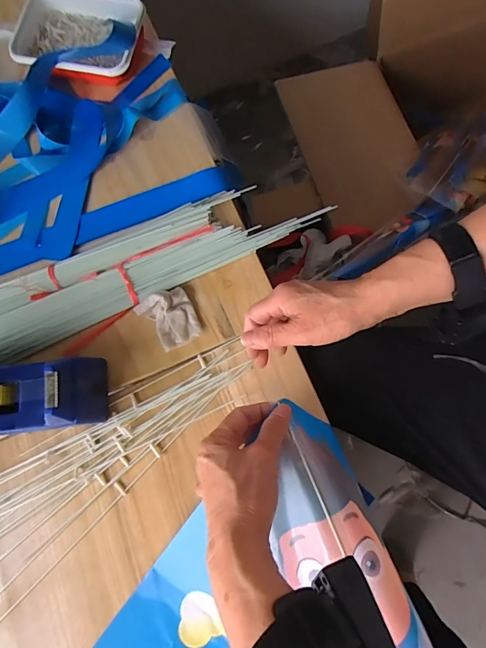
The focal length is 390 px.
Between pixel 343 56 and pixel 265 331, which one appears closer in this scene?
pixel 265 331

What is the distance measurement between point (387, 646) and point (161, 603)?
0.25m

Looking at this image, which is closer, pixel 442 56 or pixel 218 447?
pixel 218 447

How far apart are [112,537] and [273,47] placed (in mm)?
1190

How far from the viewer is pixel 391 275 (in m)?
0.30

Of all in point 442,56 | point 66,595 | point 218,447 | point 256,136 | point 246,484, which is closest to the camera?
point 246,484

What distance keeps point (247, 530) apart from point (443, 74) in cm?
104.3

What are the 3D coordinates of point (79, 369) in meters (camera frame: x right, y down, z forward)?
(-0.164, 0.045, 0.399)

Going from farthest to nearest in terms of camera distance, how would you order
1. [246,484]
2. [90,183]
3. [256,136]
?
[256,136], [90,183], [246,484]

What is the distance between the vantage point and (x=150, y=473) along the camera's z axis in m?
0.43

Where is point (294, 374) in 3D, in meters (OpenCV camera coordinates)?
(0.057, 0.057, 0.443)

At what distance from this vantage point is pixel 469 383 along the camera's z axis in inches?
15.59

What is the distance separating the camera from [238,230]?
1.486ft

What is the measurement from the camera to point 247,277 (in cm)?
45.7

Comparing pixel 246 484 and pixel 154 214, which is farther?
pixel 154 214

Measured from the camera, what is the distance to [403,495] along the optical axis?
868mm

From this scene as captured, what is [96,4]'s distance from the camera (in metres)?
0.51

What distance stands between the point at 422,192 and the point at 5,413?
66.3 cm

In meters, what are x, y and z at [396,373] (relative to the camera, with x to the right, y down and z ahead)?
(0.167, 0.053, 0.427)

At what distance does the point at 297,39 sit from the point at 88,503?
118.1 cm

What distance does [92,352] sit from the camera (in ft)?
1.51

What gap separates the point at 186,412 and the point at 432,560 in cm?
73.4

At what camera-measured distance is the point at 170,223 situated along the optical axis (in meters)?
0.45
